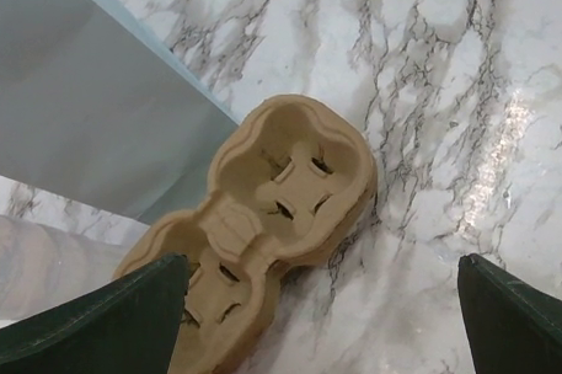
| fingertips → the brown pulp cup carrier seen at (293, 175) | 23.2cm. |
